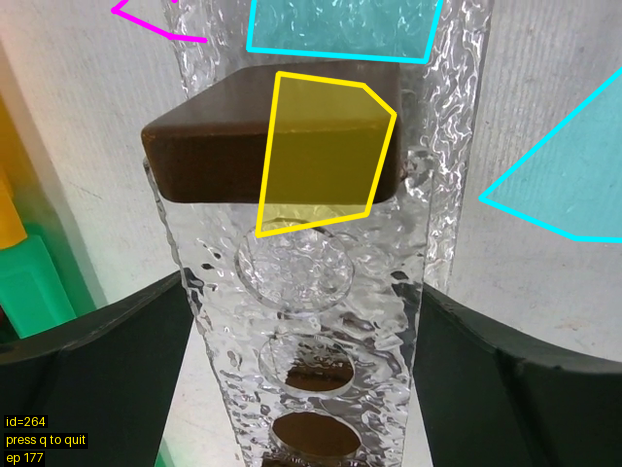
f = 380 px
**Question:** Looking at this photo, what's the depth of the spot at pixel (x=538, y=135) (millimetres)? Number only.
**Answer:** 145

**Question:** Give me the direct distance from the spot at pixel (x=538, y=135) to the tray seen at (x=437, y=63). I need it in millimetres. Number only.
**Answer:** 49

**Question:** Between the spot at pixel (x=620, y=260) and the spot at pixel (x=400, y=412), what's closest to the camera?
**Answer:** spot at pixel (x=400, y=412)

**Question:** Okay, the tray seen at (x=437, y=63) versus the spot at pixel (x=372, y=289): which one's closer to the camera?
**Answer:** spot at pixel (x=372, y=289)

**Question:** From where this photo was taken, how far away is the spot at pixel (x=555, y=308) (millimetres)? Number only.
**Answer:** 189

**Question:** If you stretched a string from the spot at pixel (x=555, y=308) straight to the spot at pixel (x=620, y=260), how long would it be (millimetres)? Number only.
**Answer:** 36

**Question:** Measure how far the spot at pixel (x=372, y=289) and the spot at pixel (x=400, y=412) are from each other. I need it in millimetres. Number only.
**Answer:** 52

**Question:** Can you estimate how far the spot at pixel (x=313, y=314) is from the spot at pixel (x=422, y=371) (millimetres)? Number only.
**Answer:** 39

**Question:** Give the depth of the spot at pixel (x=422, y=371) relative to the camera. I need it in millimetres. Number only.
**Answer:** 119

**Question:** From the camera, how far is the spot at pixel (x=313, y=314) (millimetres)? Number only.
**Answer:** 118

